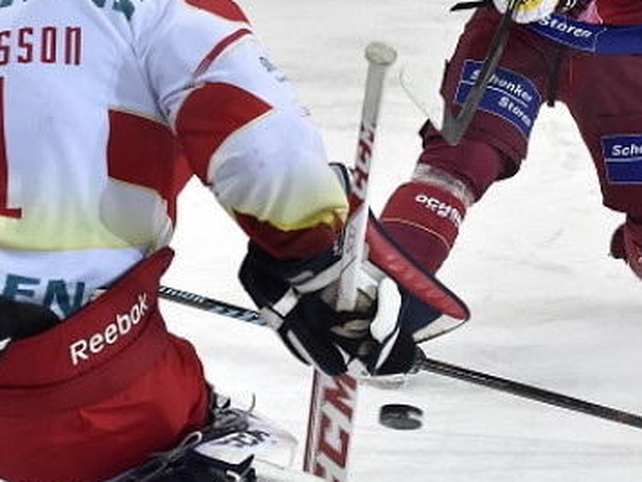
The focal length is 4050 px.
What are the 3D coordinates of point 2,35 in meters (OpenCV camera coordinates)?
(-0.32, -0.21, 4.08)

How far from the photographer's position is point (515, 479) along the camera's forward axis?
18.1 ft

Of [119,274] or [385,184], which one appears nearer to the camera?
[119,274]

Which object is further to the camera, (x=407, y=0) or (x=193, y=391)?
(x=407, y=0)

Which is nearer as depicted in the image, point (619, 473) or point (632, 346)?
point (619, 473)

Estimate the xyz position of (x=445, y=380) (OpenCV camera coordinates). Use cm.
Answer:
(19, 22, 635)

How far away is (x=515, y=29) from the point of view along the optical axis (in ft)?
22.5

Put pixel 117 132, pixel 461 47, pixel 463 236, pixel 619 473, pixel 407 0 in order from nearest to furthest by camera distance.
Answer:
pixel 117 132, pixel 619 473, pixel 461 47, pixel 463 236, pixel 407 0

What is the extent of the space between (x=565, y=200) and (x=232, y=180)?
4.76m

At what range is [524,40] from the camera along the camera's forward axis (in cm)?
682

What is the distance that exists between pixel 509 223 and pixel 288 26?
3680mm

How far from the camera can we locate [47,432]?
4168 millimetres

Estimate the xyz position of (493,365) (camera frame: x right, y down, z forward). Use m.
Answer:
(0.28, 0.20, 6.59)

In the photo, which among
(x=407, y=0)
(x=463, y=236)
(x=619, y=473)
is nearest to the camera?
(x=619, y=473)

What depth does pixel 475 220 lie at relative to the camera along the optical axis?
8350 millimetres

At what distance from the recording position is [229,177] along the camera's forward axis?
400 cm

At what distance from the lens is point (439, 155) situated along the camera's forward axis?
21.4 feet

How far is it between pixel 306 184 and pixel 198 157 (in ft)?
0.36

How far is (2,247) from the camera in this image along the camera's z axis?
4.10m

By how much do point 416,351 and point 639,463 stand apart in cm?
134

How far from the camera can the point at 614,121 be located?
685 cm

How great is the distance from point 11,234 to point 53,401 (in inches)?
7.3

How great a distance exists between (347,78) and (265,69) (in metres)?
6.61
